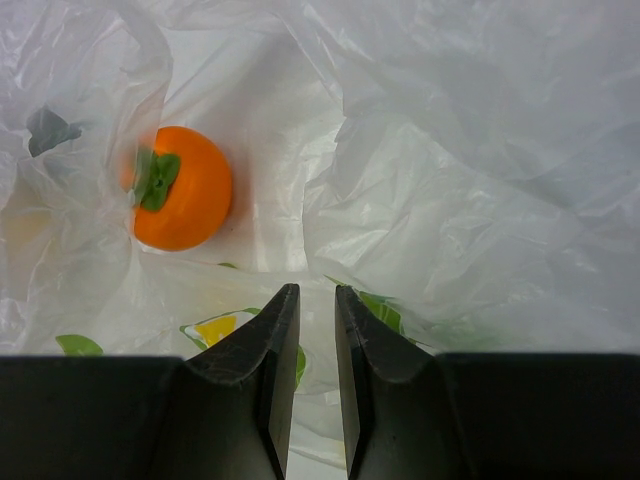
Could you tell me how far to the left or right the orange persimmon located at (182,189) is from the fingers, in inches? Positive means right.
-3.3

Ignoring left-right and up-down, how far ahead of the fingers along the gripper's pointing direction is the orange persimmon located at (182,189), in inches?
4.0

